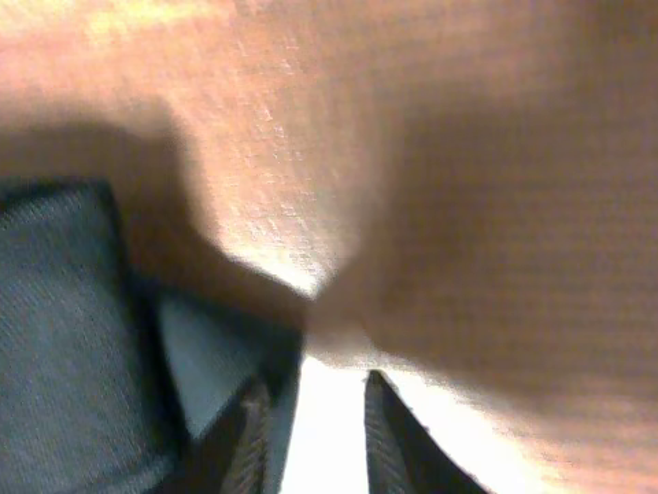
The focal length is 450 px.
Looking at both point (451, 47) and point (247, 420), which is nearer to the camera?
point (247, 420)

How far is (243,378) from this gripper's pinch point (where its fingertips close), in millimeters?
18

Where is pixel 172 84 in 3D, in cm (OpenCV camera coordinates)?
(-4.1, -4.2, 11.4)

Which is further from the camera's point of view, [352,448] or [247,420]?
[352,448]

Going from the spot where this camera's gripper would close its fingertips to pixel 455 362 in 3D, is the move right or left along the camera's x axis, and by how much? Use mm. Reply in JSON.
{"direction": "right", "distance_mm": 34}

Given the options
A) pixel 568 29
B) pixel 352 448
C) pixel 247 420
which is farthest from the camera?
pixel 352 448

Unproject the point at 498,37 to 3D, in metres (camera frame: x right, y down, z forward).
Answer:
(0.037, -0.046, 0.097)

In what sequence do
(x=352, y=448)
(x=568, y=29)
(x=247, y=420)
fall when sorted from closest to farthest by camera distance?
(x=247, y=420) < (x=568, y=29) < (x=352, y=448)

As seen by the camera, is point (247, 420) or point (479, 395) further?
point (479, 395)

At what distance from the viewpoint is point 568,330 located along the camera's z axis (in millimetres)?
101

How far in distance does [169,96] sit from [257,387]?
0.078 meters

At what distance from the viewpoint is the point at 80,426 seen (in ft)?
0.341

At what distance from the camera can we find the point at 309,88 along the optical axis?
10.7 centimetres

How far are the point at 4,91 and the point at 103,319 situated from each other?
0.078 metres

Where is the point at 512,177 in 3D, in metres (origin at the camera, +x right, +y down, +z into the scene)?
(0.041, -0.015, 0.100)

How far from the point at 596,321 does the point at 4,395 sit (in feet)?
0.466

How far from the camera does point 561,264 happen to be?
0.100m

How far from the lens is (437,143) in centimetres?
10.2

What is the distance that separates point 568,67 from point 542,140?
1.6 centimetres

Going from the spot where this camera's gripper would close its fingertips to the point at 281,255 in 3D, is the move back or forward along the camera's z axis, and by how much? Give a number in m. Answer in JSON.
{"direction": "forward", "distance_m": 0.018}

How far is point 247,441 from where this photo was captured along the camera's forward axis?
69mm

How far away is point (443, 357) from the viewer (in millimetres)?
108

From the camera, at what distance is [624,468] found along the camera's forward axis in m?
0.102

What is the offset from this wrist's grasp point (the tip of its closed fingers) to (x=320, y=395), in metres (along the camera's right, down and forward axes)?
(0.001, 0.004, 0.020)

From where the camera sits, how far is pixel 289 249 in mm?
112

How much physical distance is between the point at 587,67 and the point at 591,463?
0.088 meters

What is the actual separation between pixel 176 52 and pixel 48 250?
5.9cm
